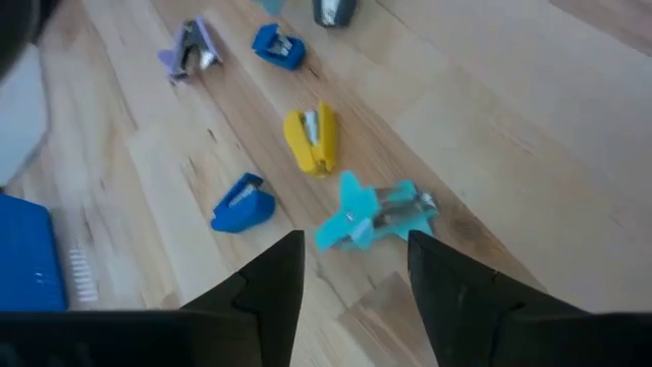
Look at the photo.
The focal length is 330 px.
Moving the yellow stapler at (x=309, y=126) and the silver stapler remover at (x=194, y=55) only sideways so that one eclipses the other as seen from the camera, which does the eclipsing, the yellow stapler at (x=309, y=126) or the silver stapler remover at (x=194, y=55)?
the yellow stapler

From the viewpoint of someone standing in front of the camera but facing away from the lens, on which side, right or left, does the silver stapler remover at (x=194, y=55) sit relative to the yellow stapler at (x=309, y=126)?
left

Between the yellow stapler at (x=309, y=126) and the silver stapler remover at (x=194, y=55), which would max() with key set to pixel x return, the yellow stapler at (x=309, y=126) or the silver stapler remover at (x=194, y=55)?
the yellow stapler

